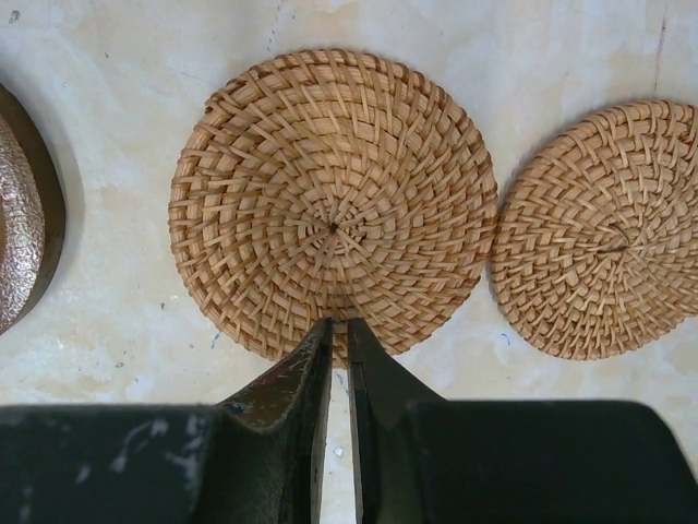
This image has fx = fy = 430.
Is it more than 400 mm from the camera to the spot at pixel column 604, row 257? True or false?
False
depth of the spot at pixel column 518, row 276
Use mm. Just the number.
153
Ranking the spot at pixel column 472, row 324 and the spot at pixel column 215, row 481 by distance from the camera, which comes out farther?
spot at pixel column 472, row 324
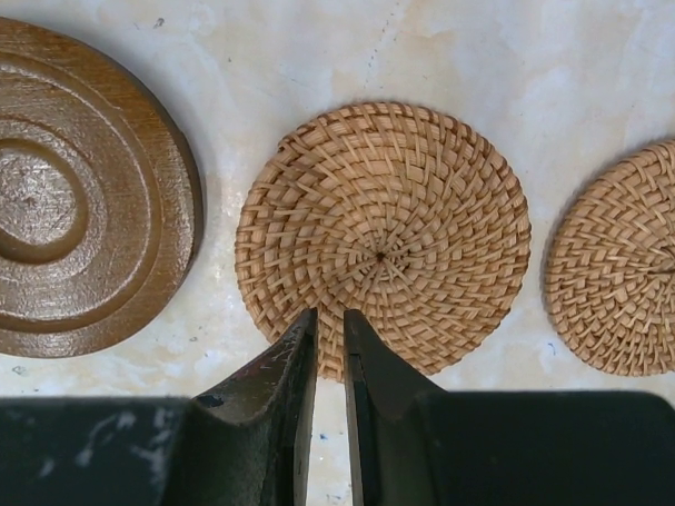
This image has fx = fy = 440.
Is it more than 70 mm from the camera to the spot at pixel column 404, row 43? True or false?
True
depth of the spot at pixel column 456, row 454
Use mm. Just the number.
32
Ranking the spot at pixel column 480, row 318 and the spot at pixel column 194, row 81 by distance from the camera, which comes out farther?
spot at pixel column 480, row 318
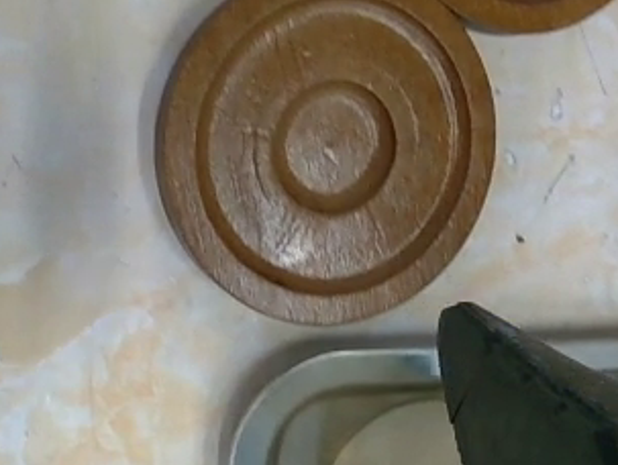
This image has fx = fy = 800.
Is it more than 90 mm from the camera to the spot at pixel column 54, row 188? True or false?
True
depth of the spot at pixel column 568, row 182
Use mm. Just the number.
291
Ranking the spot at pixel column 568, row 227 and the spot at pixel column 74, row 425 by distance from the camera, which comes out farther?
spot at pixel column 568, row 227
